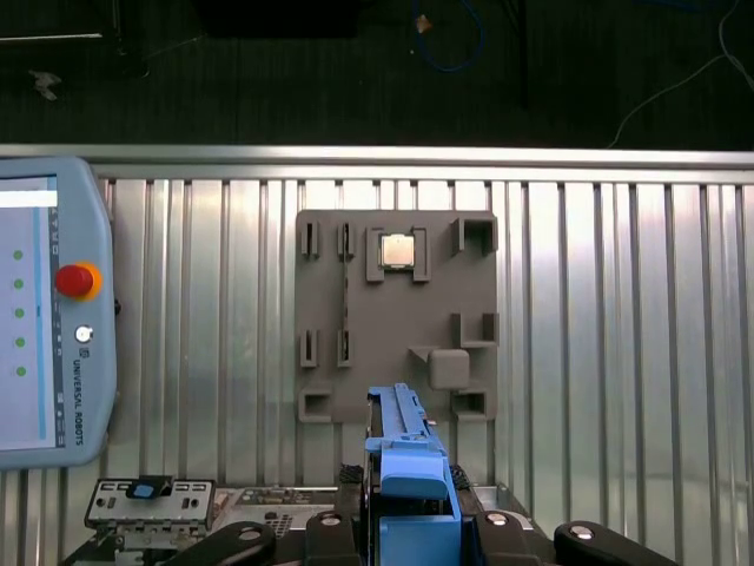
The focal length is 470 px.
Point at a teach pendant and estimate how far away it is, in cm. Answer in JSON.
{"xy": [47, 320], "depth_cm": 43.8}
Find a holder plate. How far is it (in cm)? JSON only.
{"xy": [395, 320], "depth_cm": 47.7}
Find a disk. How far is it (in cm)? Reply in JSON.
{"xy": [407, 466], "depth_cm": 12.0}
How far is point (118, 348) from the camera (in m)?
0.47
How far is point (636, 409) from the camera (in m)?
0.49
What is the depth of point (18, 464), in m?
0.43
